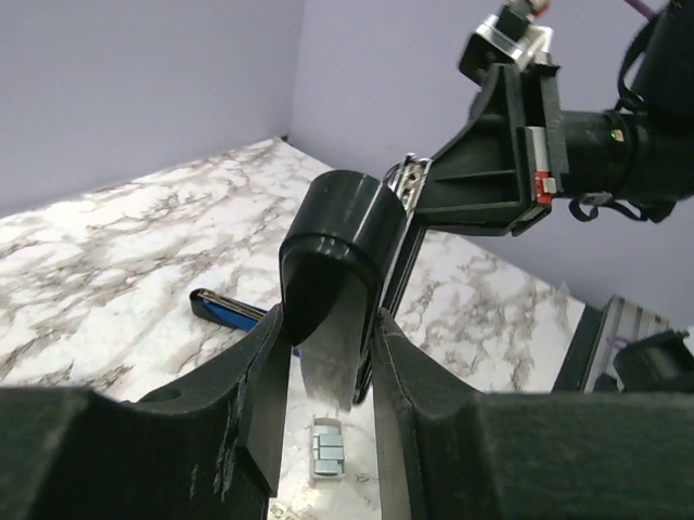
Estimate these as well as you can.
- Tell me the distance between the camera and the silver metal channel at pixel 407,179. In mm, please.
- 247 mm
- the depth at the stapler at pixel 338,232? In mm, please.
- 107 mm
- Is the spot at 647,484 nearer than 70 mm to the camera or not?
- yes
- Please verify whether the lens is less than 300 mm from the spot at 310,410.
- no
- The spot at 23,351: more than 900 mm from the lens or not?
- no
